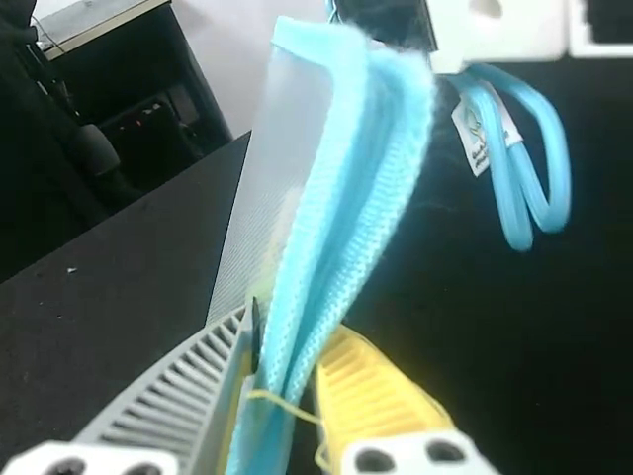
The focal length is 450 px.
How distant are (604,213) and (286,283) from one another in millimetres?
260

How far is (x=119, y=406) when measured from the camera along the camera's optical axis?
0.290 feet

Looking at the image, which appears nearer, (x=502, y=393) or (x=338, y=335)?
(x=338, y=335)

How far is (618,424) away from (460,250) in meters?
0.13

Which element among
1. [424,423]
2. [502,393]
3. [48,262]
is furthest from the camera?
[48,262]

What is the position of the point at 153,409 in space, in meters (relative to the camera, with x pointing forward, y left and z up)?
(0.089, 0.030, -0.035)

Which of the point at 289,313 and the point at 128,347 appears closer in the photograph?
the point at 289,313

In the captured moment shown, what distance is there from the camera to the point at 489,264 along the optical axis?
0.29m

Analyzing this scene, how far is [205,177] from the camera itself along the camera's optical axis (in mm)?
473

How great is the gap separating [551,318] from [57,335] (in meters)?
0.36

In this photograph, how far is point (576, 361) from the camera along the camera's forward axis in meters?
0.23

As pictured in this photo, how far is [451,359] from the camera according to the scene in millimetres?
252

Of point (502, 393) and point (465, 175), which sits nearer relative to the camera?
point (502, 393)

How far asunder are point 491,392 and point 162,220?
1.078 ft

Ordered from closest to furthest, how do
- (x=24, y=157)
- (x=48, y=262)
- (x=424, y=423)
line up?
(x=424, y=423), (x=48, y=262), (x=24, y=157)

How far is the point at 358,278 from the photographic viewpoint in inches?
4.42

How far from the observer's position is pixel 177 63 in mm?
1256

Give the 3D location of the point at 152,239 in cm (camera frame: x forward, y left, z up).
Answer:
(42.4, 14.4, -0.8)

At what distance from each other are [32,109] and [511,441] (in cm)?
69.3

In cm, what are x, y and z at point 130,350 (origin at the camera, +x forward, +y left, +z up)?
(33.5, 13.0, -8.8)

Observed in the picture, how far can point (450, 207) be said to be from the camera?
331 millimetres

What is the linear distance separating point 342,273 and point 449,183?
0.854ft

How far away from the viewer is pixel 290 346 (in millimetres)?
116
